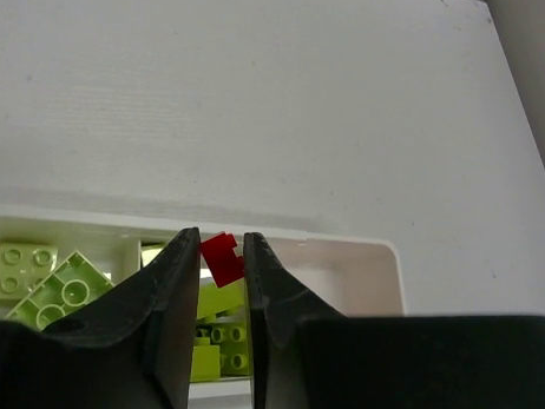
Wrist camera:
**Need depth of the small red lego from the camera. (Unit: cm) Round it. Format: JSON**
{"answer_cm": 14}

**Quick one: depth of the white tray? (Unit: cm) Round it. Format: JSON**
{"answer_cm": 38}

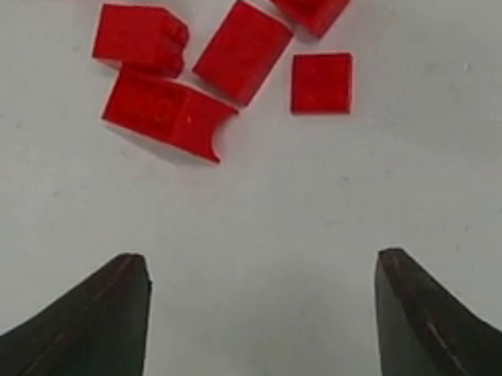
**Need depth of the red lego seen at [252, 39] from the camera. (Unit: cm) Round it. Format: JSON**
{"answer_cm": 21}

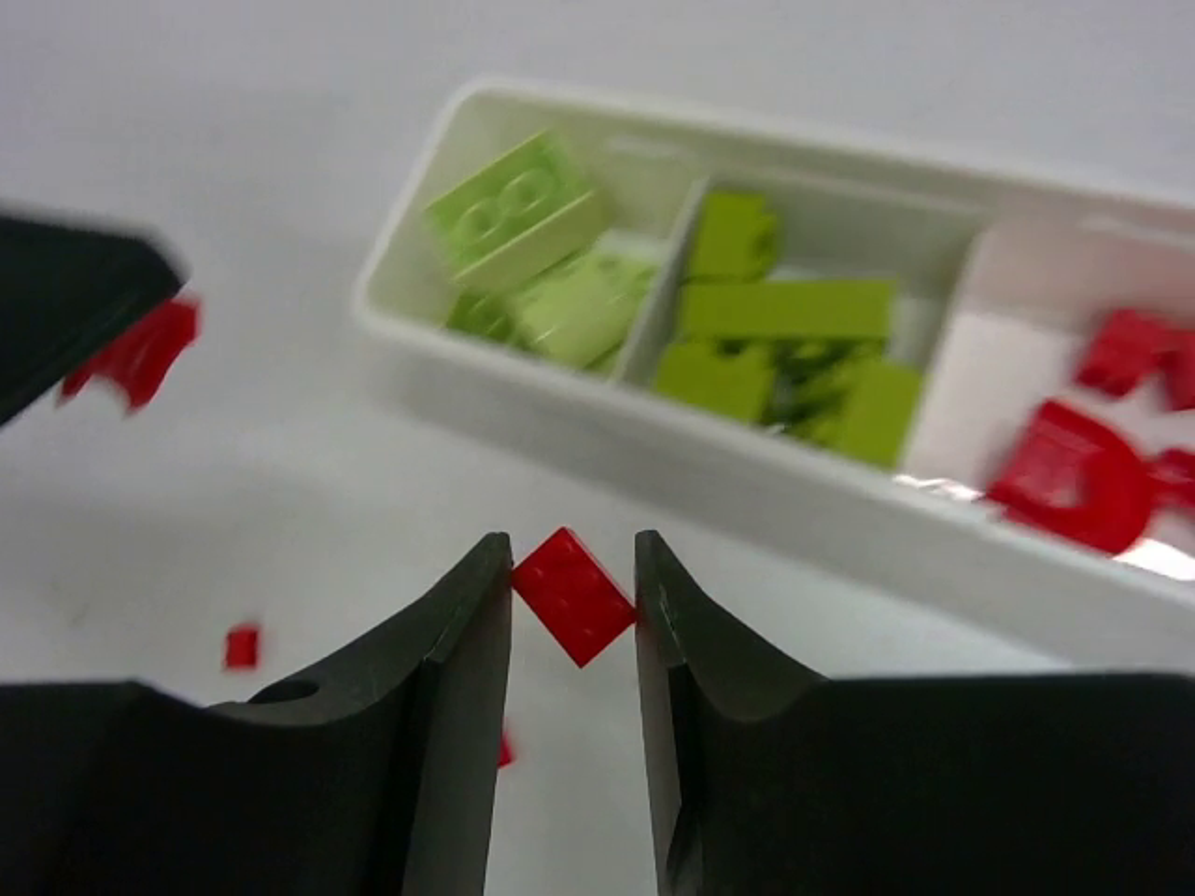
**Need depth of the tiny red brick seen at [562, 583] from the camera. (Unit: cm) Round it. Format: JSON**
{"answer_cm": 15}

